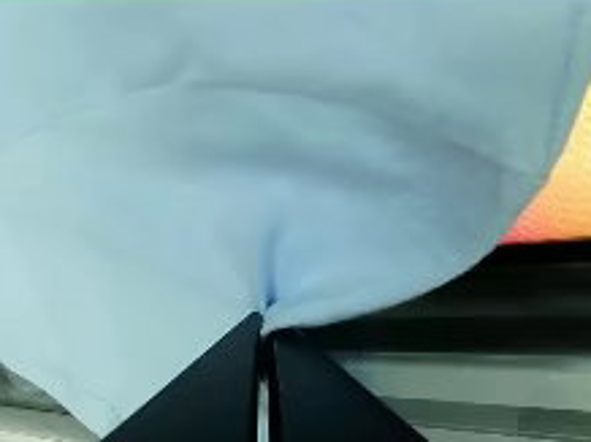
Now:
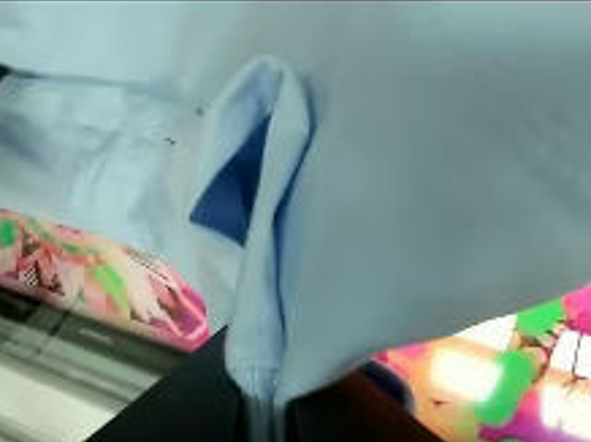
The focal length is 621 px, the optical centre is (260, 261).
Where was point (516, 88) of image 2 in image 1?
out of view
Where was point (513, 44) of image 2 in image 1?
out of view
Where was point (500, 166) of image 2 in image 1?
out of view
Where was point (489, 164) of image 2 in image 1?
out of view
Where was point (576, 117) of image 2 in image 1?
out of view
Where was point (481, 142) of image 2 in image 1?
out of view
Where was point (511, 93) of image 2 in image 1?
out of view
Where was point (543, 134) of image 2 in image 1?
out of view
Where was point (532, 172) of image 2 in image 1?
out of view
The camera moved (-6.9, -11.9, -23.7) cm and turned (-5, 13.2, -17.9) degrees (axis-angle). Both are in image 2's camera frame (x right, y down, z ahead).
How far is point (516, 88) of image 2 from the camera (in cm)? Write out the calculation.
Match in image 1: out of view, so can't triangulate
Depth by eye ~ 23.9 cm
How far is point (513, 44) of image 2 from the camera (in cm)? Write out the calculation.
Match in image 1: out of view, so can't triangulate
Depth by eye ~ 23.6 cm
